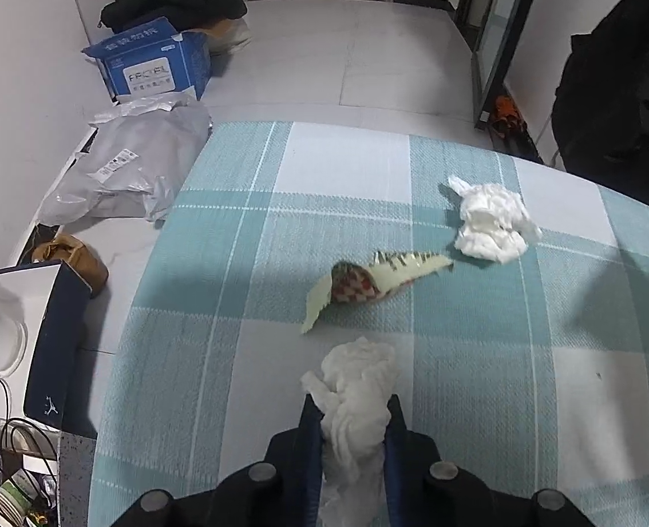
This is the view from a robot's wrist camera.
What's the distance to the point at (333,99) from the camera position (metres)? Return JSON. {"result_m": 0.965}
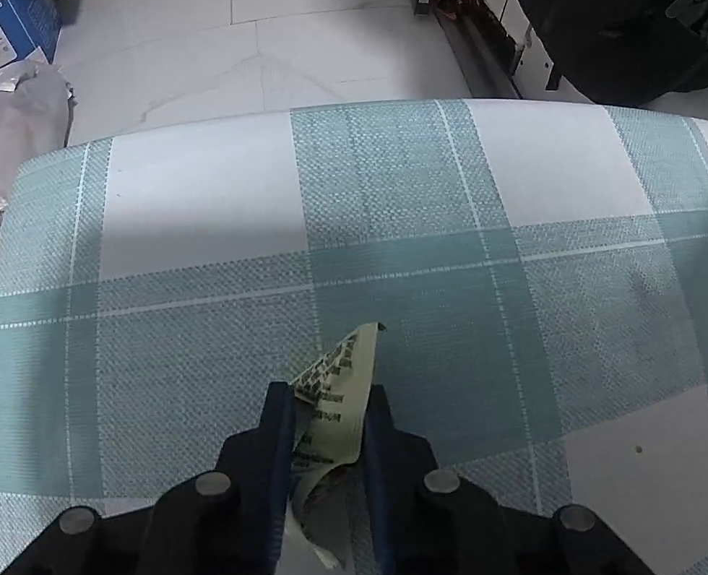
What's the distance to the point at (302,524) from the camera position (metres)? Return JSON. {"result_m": 0.107}
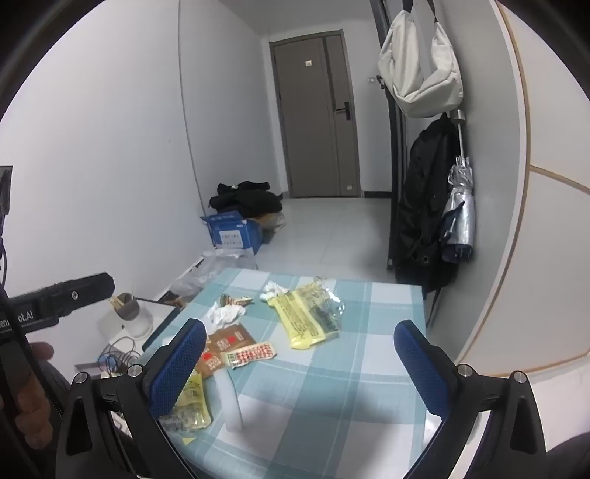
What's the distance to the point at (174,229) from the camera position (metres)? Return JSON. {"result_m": 1.111}
